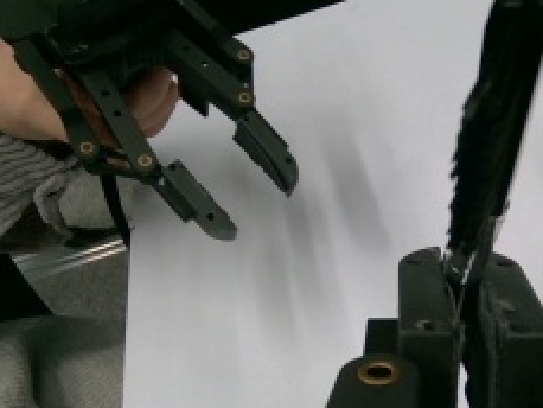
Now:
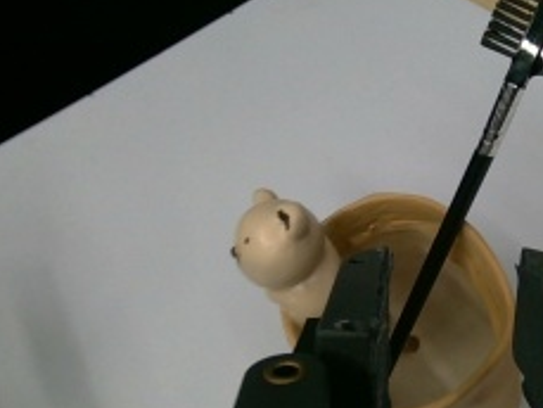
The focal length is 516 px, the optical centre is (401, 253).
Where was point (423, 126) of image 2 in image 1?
out of view
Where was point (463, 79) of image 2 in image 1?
out of view
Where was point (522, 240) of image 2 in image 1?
out of view
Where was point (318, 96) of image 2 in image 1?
out of view
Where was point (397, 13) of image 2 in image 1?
out of view
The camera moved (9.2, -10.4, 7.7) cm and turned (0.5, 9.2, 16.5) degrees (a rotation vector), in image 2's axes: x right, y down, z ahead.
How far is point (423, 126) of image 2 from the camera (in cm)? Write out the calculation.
Same point in image 1: out of view, so can't triangulate
Estimated depth ~ 29.3 cm
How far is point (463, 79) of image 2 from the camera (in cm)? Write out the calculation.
Same point in image 1: out of view, so can't triangulate
Estimated depth ~ 30.8 cm
